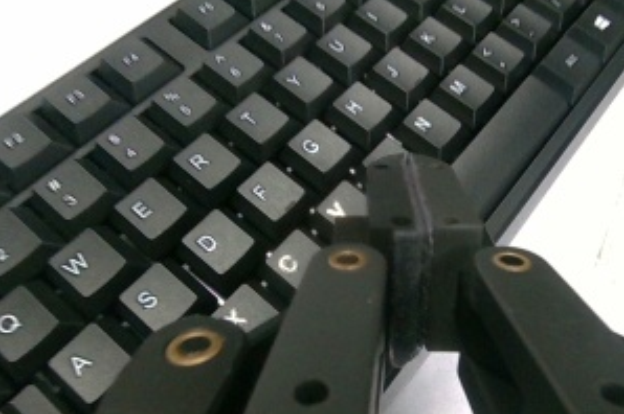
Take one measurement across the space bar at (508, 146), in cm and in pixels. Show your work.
Real span ≈ 1.7 cm
Edge pixels: (485, 127), (529, 162)
Apparent span = √((529 − 485)² + (162 − 127)²) = 56 px
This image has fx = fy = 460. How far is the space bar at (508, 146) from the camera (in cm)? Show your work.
Depth = focal length × real span / apparent span = 460 × 1.7 / 56 = 14.0 cm
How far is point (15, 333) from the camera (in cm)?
10.0
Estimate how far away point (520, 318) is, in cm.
6.4
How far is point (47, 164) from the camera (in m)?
0.119
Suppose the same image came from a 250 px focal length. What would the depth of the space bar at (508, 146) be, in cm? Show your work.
Depth = focal length × real span / apparent span = 250 × 1.7 / 56 = 7.6 cm
